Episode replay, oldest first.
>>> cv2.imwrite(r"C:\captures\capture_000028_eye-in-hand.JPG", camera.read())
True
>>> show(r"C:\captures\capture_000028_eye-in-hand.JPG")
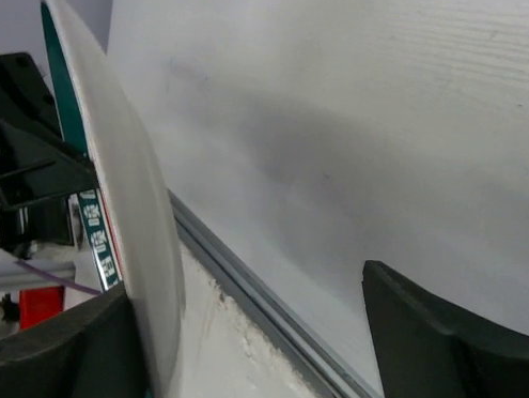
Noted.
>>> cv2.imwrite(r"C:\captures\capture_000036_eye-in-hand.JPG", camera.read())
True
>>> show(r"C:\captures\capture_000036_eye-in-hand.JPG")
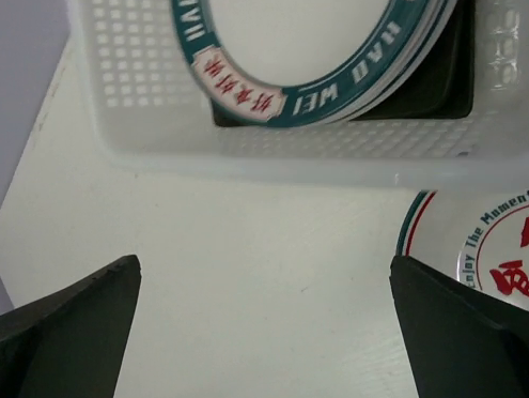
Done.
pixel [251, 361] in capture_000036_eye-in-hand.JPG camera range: 43.3 cm
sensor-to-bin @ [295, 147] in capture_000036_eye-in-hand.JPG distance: 25.6 cm
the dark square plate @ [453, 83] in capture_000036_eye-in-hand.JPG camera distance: 23.5 cm
